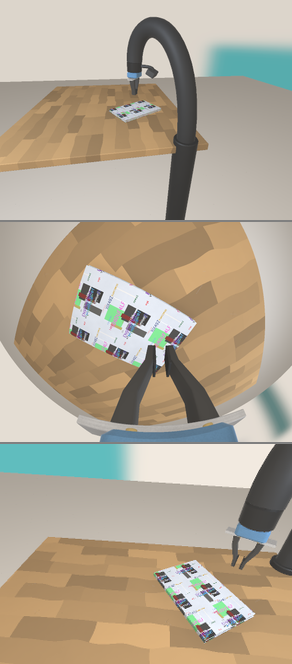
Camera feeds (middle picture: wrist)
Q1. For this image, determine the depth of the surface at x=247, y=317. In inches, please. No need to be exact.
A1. The camera is 8 inches from the surface at x=247, y=317.

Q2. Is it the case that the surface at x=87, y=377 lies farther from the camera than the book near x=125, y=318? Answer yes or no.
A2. yes

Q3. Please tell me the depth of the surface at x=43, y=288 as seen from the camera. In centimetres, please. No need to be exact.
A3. About 19 centimetres.

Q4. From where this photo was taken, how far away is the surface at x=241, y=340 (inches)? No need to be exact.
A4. Close to 9 inches.

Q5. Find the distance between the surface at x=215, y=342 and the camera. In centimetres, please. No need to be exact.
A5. Approximately 24 centimetres.

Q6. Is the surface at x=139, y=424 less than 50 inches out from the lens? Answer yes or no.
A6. yes

